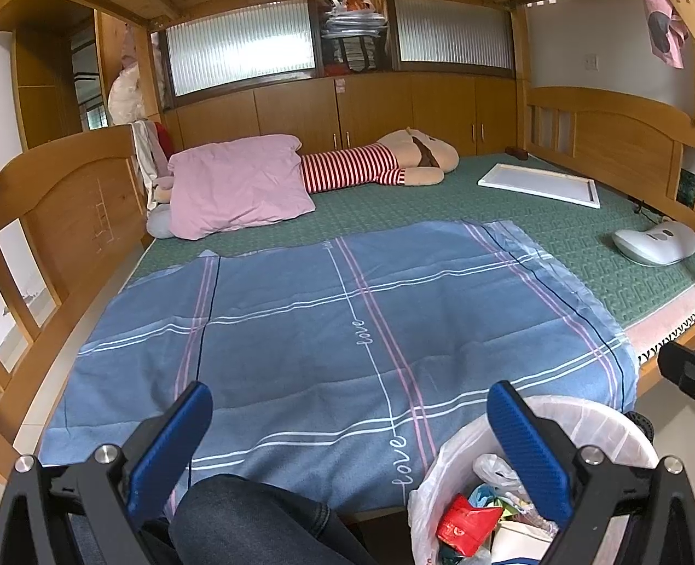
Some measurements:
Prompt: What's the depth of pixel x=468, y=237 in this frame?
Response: 0.818 m

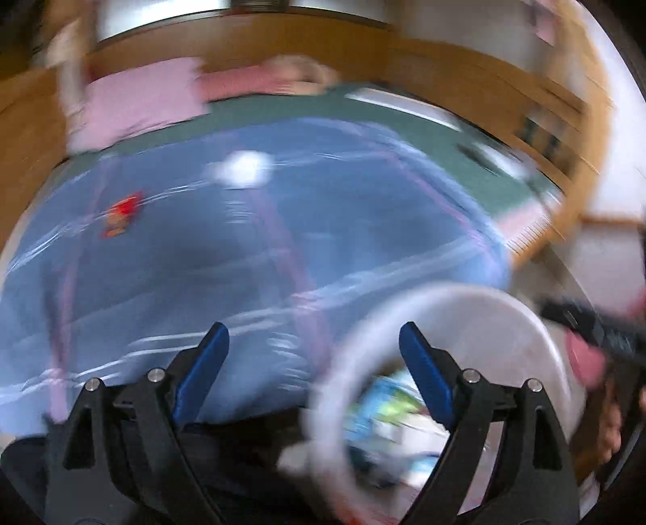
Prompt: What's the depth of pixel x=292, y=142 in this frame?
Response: 0.535 m

